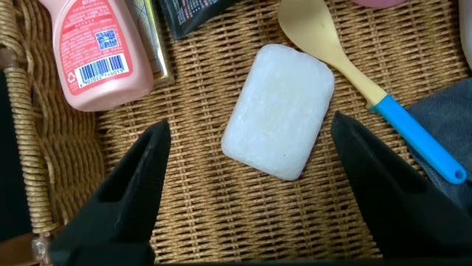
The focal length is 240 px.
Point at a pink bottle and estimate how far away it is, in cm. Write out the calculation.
Pixel: (104, 67)
Endpoints: (56, 59), (139, 37)
Size in pixels = sqrt((139 - 56)**2 + (59 - 37)**2) = 86 px
Real size ~ 5.0 cm
Distance from the camera = focal length * real size / size in pixels = 240 * 5.0 / 86 = 14.0 cm
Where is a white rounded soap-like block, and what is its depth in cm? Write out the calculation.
Pixel: (279, 111)
Endpoints: (256, 167), (304, 53)
Size in pixels = sqrt((304 - 256)**2 + (167 - 53)**2) = 124 px
Real size ~ 8.3 cm
Distance from the camera = focal length * real size / size in pixels = 240 * 8.3 / 124 = 16.1 cm
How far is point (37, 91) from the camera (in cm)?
13.8
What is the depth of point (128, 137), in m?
0.189
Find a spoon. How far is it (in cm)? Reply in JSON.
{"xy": [305, 19], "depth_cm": 18.2}
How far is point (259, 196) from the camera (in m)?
0.185
